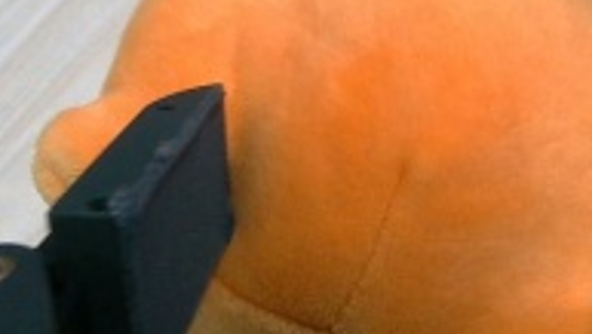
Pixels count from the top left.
By my estimate, the surface at [372, 179] is 91 millimetres from the camera.
From the lens, the surface at [375, 154] is about 91 millimetres away.
Relative to the camera, the surface at [584, 219] sits at a depth of 88 millimetres.
The picture puts the surface at [424, 311] at a depth of 90 millimetres.
The Euclidean distance from the surface at [430, 197] to the surface at [510, 35] measures 25 millimetres.
From the lens, the surface at [430, 197] is about 89 millimetres away.
